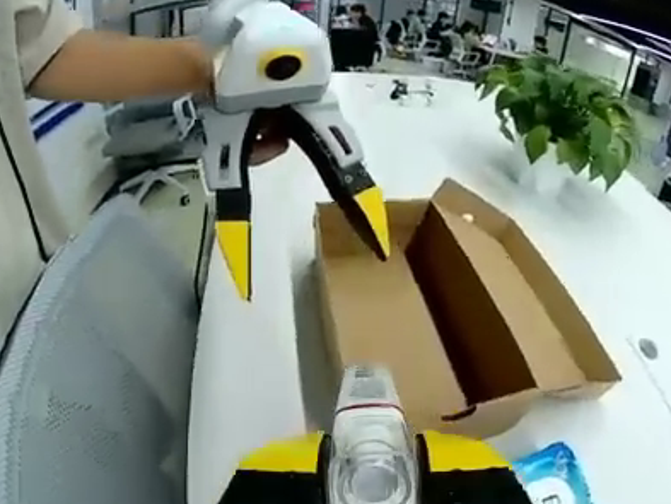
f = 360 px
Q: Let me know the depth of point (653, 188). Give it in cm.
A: 271.2 centimetres.
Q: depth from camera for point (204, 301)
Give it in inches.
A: 17.1 inches.
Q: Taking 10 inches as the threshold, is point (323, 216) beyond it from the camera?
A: Yes.
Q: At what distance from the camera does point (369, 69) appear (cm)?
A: 267.5 centimetres.
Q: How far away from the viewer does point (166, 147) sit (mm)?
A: 1906 millimetres.
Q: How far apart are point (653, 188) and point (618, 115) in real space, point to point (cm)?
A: 362.6 centimetres.
